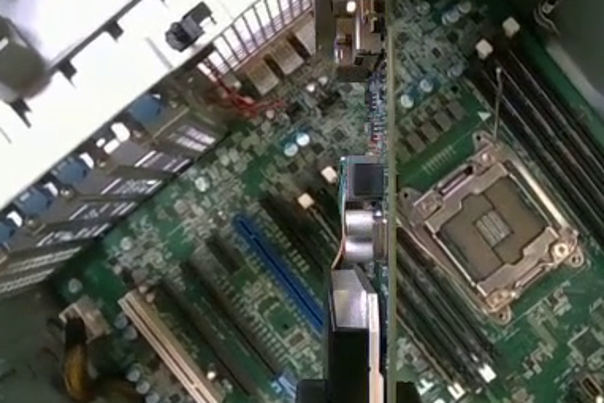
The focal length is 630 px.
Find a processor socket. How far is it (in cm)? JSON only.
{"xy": [487, 221], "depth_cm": 37.4}
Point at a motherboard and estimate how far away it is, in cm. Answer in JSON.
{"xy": [557, 300], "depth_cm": 37.6}
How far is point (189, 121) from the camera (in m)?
0.285
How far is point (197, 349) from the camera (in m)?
0.378
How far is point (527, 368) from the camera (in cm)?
37.7
